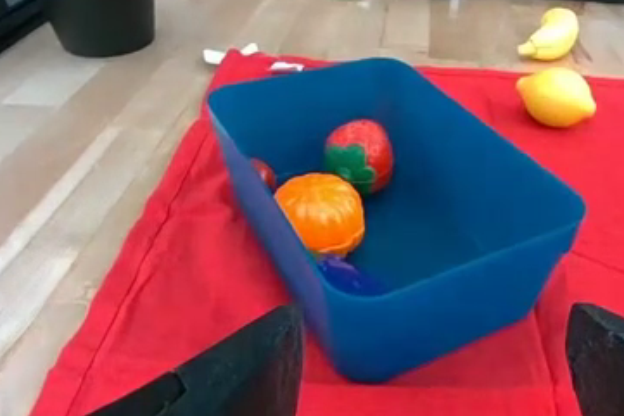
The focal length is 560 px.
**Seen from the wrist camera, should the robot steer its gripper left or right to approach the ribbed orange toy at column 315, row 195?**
Left

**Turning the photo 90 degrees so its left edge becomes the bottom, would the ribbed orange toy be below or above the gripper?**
Below

